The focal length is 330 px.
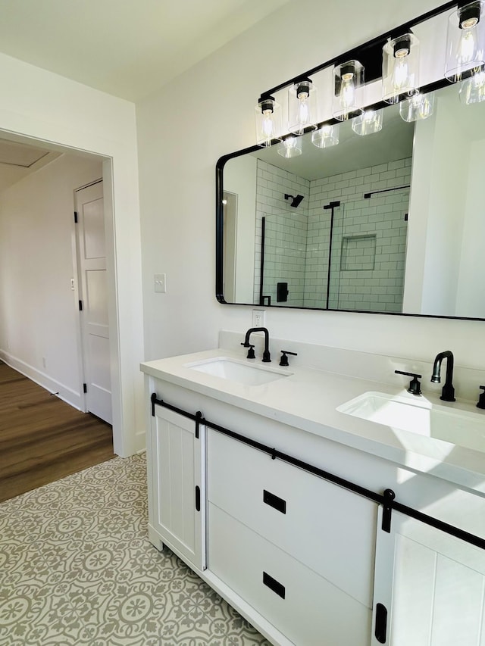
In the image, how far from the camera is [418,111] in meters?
1.16

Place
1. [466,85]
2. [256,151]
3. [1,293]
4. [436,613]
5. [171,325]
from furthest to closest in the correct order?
[1,293], [171,325], [256,151], [466,85], [436,613]

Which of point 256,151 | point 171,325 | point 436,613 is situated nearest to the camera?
point 436,613

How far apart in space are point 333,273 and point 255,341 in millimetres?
558

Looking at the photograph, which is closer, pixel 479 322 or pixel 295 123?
pixel 479 322

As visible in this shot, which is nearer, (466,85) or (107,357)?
(466,85)

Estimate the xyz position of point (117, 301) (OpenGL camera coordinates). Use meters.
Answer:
(-0.90, 0.16, -2.39)

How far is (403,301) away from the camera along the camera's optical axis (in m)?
1.24

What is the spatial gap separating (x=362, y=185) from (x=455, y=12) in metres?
0.54

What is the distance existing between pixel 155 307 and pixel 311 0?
1.85 meters

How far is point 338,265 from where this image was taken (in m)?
1.42

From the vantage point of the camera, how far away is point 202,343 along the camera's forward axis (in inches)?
81.7

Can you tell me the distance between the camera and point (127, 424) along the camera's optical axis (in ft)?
8.18

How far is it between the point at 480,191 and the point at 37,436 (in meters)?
3.40

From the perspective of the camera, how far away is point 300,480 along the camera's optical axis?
1.00 m

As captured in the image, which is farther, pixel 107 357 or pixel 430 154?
pixel 107 357

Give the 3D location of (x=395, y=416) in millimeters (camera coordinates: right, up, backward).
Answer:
(515, -317, -1117)

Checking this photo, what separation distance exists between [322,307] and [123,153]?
1.87m

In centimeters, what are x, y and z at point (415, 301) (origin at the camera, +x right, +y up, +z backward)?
(63, 8, -121)

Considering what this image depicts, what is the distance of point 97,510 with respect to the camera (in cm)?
193

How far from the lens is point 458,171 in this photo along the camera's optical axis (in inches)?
42.6

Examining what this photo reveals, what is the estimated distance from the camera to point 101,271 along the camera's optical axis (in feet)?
9.60

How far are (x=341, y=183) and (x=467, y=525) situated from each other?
1222 mm
